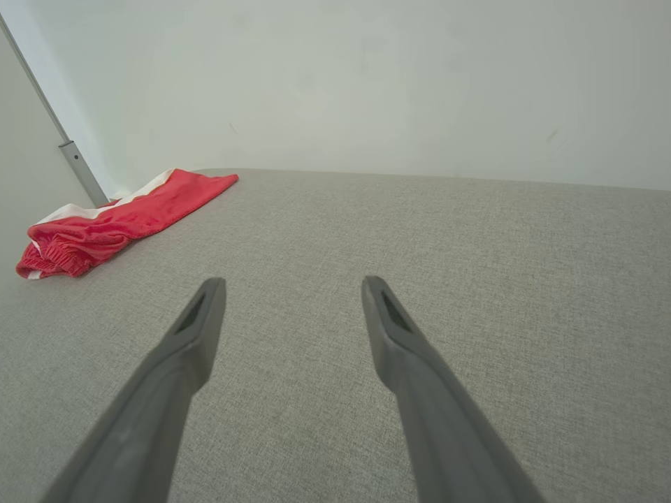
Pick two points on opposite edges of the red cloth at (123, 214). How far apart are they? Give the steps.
Physical span ~ 24.8 cm
Edges: (16, 270), (200, 174)
Span in the image = sqrt((200 - 16)**2 + (270 - 174)**2) = 208 px
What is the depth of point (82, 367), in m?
0.263
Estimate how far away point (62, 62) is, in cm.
89.3
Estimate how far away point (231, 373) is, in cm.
22.1
